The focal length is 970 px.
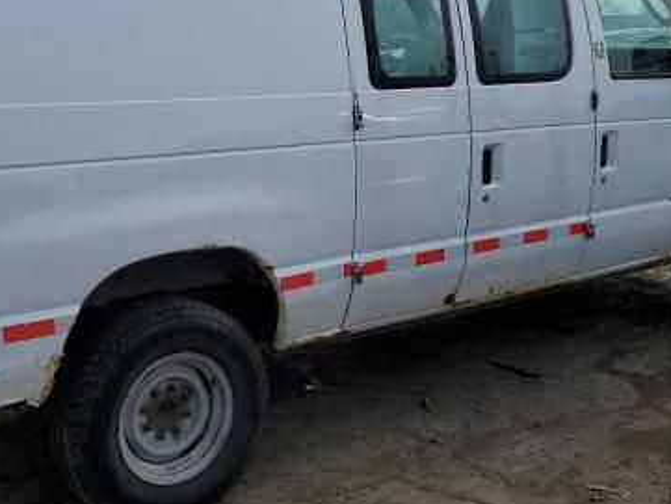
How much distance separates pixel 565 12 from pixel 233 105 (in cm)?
208

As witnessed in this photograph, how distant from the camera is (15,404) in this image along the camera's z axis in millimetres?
3234

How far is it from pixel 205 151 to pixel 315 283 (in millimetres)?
767

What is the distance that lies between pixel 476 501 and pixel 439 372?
1.46 m

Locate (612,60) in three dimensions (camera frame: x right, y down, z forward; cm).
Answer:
(139, -97, 500)

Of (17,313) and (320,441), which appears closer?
(17,313)

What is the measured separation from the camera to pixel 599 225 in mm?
5067

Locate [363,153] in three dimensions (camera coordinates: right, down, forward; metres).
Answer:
(0.11, -0.40, 3.92)

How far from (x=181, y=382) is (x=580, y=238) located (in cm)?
234

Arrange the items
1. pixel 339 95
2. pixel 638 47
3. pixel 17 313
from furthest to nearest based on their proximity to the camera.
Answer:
pixel 638 47
pixel 339 95
pixel 17 313

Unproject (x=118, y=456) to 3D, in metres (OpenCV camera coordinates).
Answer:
(-0.77, 0.73, 3.41)

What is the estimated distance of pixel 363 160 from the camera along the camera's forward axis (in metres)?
3.92

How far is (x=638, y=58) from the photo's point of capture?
17.0ft

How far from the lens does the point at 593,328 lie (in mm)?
6110

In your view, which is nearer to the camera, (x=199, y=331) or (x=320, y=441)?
(x=199, y=331)

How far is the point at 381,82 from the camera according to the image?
13.0 ft

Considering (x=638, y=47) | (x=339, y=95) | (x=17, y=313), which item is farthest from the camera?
(x=638, y=47)

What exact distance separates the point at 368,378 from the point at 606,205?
1.52 meters

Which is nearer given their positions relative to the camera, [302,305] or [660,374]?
[302,305]

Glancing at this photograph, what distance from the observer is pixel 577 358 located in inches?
220

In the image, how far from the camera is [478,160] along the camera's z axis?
14.3ft

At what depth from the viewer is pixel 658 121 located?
527 cm

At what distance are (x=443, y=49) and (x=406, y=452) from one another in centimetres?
177
